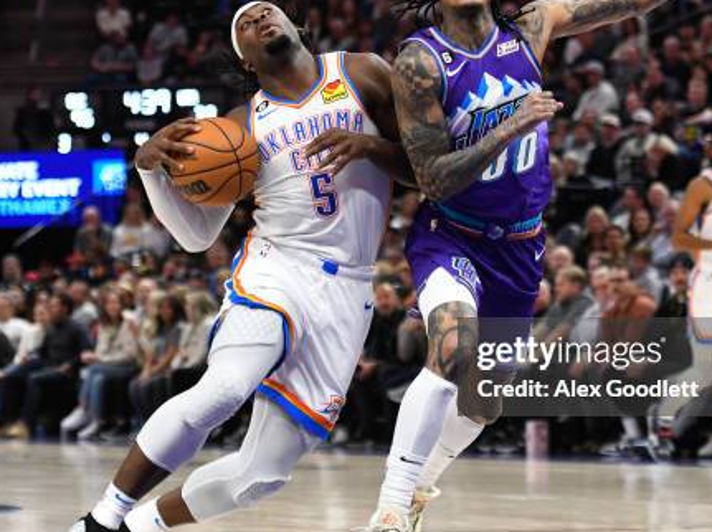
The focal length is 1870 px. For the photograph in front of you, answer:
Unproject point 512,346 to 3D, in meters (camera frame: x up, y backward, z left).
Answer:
(-0.30, -6.88, -0.58)

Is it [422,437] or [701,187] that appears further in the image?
[701,187]

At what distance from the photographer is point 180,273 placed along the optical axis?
1779cm

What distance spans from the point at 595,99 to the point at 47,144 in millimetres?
7785

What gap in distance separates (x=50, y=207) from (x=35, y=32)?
200 inches

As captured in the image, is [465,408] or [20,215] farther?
[20,215]

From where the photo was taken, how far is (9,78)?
25214mm

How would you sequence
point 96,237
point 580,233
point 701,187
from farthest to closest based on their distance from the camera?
1. point 96,237
2. point 580,233
3. point 701,187

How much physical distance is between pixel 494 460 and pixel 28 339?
6.19 meters

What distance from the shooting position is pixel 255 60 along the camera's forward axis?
621cm

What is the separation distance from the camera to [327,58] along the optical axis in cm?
628

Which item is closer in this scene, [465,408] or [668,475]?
[465,408]

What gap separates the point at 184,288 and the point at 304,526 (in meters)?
8.41

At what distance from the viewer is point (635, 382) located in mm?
13486

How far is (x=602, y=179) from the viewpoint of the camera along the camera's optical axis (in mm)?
16448

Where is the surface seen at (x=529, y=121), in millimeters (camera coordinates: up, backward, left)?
(458, -5905, -550)

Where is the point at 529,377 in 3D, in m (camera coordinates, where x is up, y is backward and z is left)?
(-0.84, -14.02, -1.30)

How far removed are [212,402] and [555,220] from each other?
35.9 ft

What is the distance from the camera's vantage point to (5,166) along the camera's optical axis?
72.4 ft

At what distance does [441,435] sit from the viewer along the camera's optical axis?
6.83 metres

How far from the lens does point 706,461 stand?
13.1 meters

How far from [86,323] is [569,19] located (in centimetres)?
1181

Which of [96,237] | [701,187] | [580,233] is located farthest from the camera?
[96,237]
